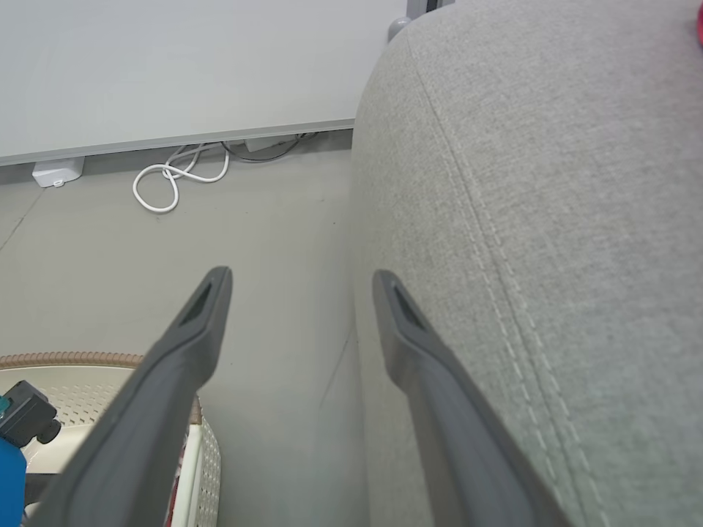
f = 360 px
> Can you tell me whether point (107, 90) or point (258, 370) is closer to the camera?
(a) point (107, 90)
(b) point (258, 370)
(b)
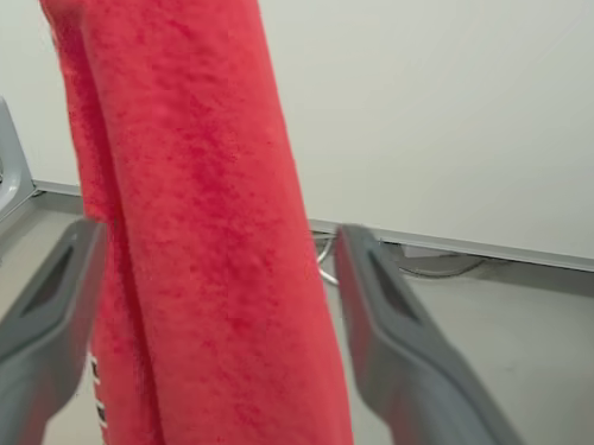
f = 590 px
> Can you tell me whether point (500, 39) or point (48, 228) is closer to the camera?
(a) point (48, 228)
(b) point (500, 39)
(b)
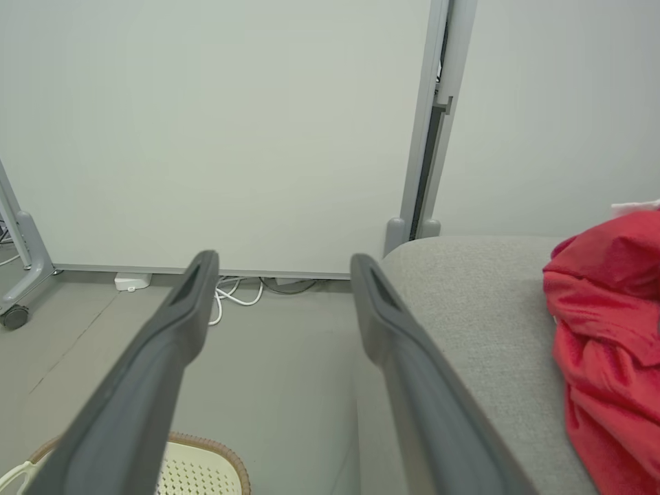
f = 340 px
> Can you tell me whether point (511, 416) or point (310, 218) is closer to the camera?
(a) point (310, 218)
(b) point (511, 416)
(b)
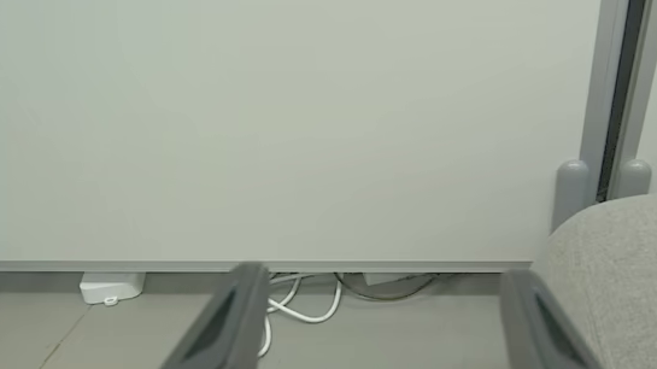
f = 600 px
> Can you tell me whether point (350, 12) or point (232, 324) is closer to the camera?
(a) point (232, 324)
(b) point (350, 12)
(a)
